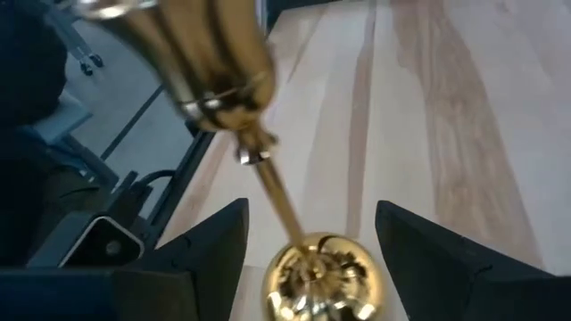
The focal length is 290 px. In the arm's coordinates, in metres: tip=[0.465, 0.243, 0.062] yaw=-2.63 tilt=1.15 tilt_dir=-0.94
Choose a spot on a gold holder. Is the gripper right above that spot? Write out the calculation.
Gold holder: at (197, 37)
Where the gripper would land: (335, 274)
Gap right in the picture ≈ -0.005 m
Gap up in the picture ≈ -0.017 m (measured in the arm's xy plane; from this camera angle, the point appears above the landing spot)
Picture right, in the arm's axes = (cos(yaw), sin(yaw)) = (cos(-2.63), sin(-2.63)) = (-0.872, -0.490)
Picture up, in the arm's axes = (-sin(yaw), cos(yaw)) = (0.490, -0.872)
Move = gap right × picture right + gap up × picture up = -0.005 × (-0.872, -0.490) + (-0.017) × (0.490, -0.872) = (-0.004, 0.017) m
Goal = tip + move = (0.465, 0.243) + (-0.004, 0.017) = (0.461, 0.260) m
Distance to move = √((-0.004)² + 0.017²) = 0.017 m
Lined up (within 0.02 m)? 0.017 < 0.02, so yes
